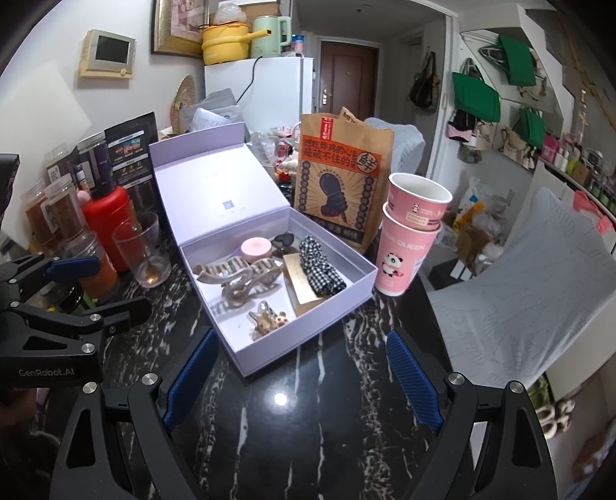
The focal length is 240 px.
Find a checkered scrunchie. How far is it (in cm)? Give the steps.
Position in the image: (320, 265)
Edges: (305, 275), (328, 261)
Size in the image = sqrt((328 - 305)**2 + (275 - 261)**2) = 27 px
Actual size ~ 3.6 cm
Depth = focal length * actual size / size in the image = 240 * 3.6 / 27 = 32.0 cm
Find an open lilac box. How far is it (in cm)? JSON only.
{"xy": [308, 335], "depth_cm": 28.6}
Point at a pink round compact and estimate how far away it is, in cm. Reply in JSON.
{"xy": [255, 247], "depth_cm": 37.5}
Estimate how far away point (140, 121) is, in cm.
33.9
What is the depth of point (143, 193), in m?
0.410
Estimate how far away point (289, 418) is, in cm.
21.8
